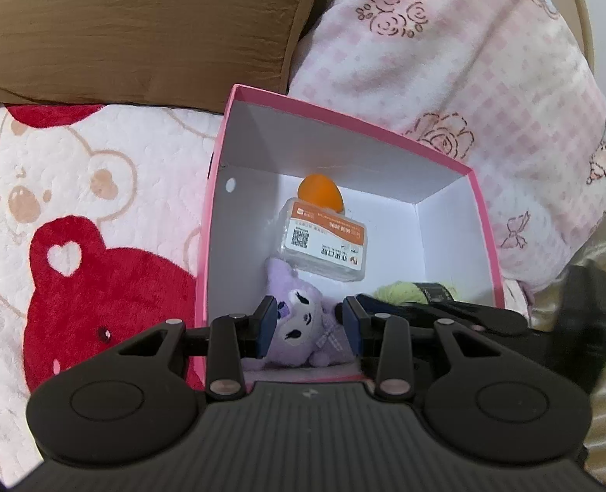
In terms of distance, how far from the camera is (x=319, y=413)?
2.14 inches

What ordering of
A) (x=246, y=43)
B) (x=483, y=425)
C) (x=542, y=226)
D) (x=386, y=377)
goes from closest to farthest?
(x=483, y=425) → (x=386, y=377) → (x=246, y=43) → (x=542, y=226)

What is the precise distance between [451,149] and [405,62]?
0.131 m

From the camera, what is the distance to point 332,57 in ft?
0.860

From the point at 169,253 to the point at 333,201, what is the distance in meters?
0.174

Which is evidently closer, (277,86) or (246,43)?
(246,43)

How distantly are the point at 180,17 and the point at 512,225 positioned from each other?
0.524 metres

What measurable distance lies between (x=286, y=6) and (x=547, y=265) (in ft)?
1.950

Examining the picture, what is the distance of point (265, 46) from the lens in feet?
0.811

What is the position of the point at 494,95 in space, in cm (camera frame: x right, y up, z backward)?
(23.0, 18.1, -25.5)

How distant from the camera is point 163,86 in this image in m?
0.257

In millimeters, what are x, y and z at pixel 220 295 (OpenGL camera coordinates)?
(-74, -44, -249)

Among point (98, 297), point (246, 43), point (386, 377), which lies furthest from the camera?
point (246, 43)

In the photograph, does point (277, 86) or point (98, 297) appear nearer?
point (98, 297)

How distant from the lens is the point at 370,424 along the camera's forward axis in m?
0.050

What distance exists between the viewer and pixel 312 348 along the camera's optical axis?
0.233 meters

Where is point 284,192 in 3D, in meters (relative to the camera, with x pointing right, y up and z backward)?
(-0.020, 0.059, -0.315)

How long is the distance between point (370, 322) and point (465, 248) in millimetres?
260

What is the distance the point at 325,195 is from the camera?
0.297m

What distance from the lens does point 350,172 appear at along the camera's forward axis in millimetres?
317

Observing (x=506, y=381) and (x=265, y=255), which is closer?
(x=506, y=381)

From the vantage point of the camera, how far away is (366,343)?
10.1cm

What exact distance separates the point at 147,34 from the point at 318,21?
183 mm
